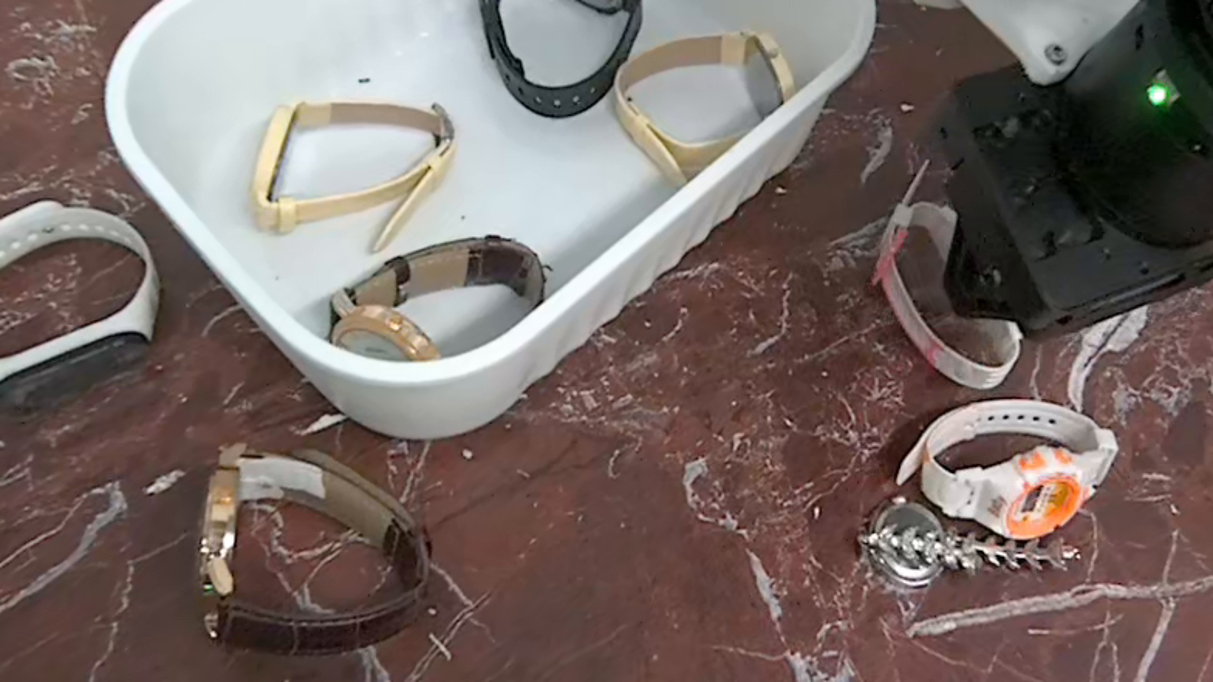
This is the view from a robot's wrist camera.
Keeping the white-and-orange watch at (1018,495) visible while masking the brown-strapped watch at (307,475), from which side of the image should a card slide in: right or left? left
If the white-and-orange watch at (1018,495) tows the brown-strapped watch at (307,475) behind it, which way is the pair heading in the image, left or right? right
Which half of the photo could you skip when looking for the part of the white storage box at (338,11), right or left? right
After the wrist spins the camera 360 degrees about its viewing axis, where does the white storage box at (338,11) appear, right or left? left
